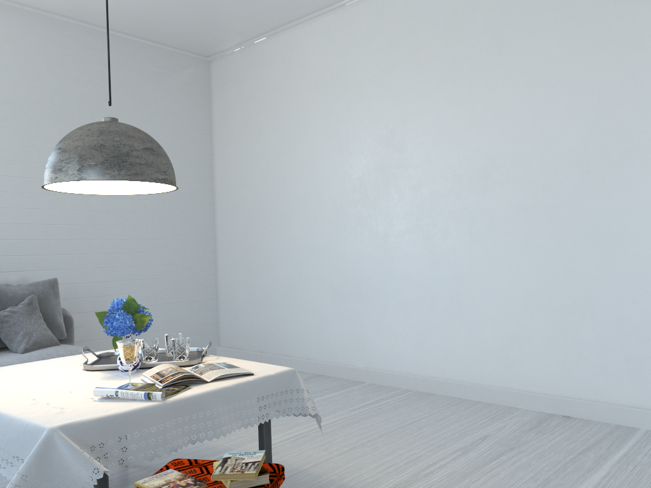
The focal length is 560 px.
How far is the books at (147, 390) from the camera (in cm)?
226.1
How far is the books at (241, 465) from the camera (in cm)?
176.3
